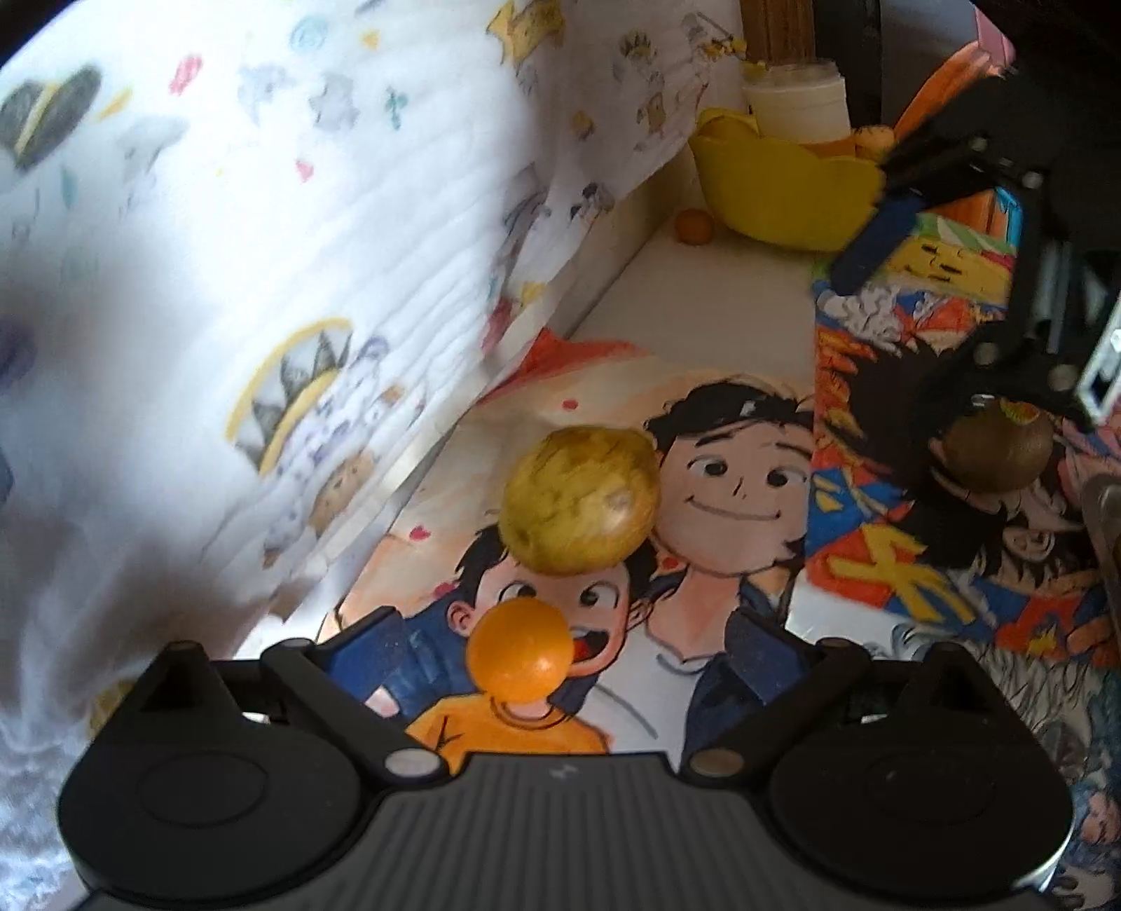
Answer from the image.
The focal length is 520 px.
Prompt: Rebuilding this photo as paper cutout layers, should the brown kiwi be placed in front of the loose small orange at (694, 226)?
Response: Yes

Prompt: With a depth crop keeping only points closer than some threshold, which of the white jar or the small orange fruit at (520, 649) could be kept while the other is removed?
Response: The small orange fruit

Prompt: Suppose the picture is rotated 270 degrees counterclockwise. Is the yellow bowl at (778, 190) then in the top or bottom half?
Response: Bottom

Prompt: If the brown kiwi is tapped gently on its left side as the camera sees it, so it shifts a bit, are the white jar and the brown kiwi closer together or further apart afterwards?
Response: Further apart

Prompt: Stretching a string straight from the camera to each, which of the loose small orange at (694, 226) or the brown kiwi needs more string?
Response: The loose small orange

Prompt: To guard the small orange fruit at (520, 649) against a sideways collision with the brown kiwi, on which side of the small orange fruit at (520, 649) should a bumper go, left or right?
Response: Right

